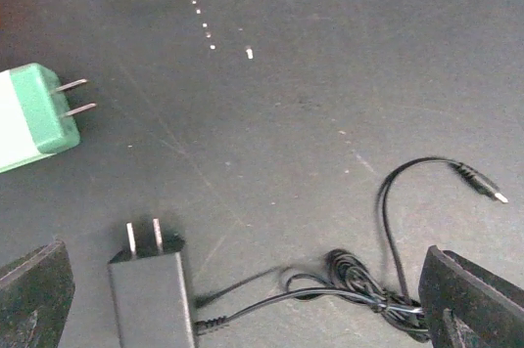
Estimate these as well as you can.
Q1. Compare the black adapter and the plug @ (10, 119): which is nearer the fingertips?
A1. The black adapter

